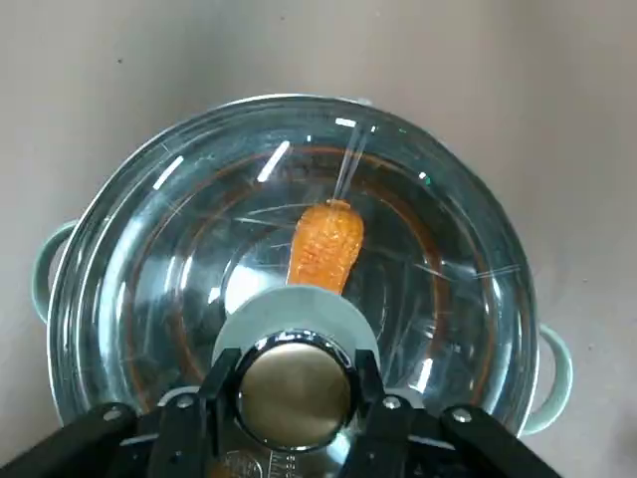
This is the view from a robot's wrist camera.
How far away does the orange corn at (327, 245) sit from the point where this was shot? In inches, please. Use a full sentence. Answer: The z-distance from the camera to the orange corn at (327, 245) is 9.3 in.
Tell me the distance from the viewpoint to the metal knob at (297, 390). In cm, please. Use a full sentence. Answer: The metal knob at (297, 390) sits 12.5 cm from the camera.
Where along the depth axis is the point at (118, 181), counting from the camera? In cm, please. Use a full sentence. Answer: Looking through the camera, the point at (118, 181) is about 17.7 cm away.
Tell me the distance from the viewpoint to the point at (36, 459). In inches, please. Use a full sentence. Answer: The point at (36, 459) has a depth from the camera of 3.4 in.
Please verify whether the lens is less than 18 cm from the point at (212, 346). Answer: No
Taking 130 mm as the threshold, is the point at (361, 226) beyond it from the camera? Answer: Yes
